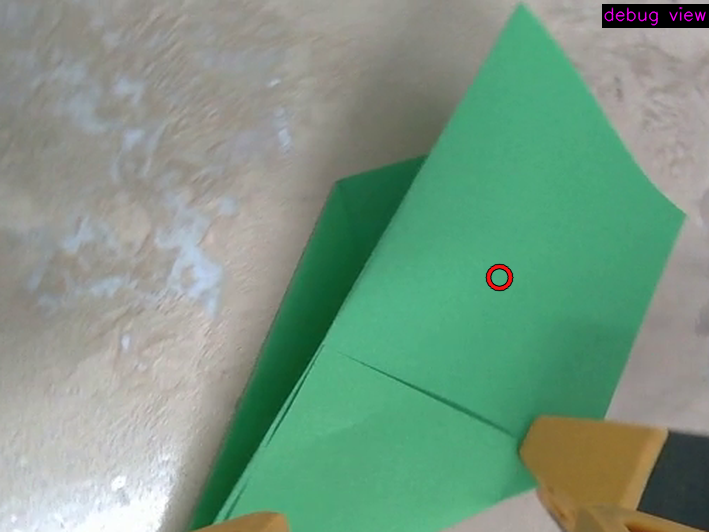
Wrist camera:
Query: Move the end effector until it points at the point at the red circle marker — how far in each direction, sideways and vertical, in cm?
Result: 2.1 centimetres to the right; 1.5 centimetres up.
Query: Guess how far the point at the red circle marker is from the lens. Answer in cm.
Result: 16.2 centimetres.
